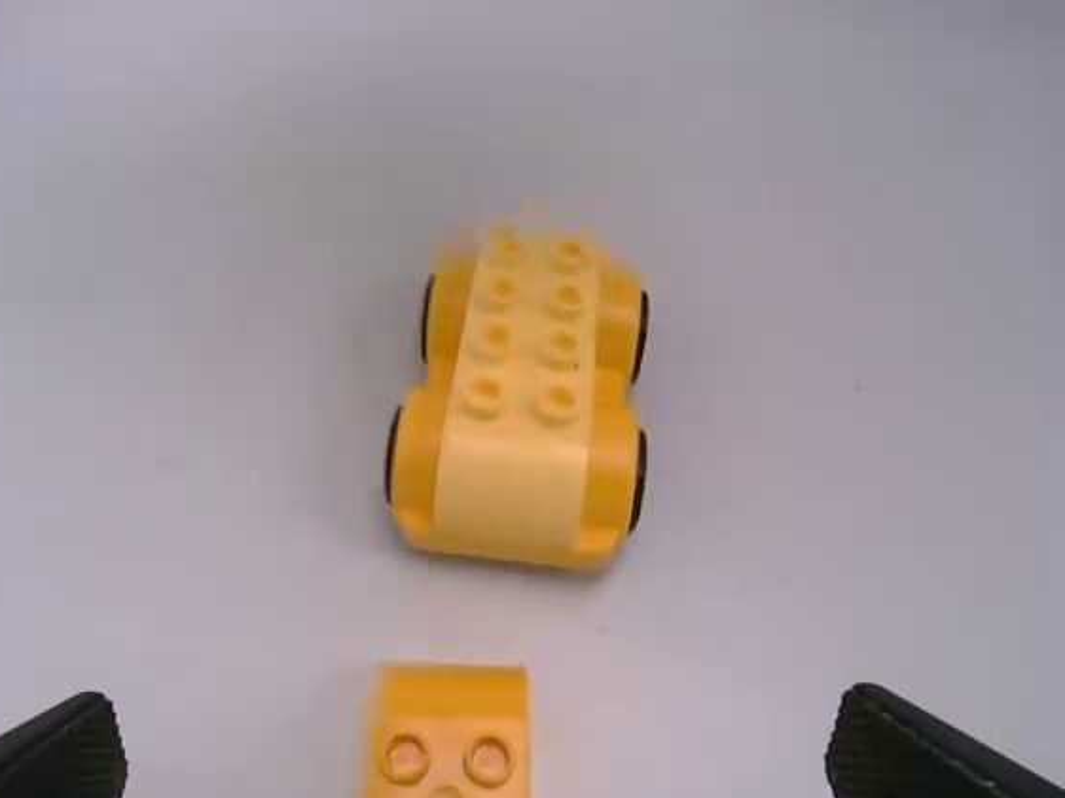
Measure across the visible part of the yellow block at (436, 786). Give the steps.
Actual span: about 3.0 cm
Edges: (364, 786), (529, 786)
Span in the image = 529 - 364 = 165 px
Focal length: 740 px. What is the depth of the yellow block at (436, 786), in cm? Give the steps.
Distance from the camera = focal length * actual span / span in the image = 740 * 3.0 / 165 = 13.5 cm
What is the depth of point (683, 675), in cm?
16.9
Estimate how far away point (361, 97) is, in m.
0.30
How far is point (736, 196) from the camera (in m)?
0.26
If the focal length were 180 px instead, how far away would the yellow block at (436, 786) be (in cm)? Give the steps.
Distance from the camera = focal length * actual span / span in the image = 180 * 3.0 / 165 = 3.3 cm
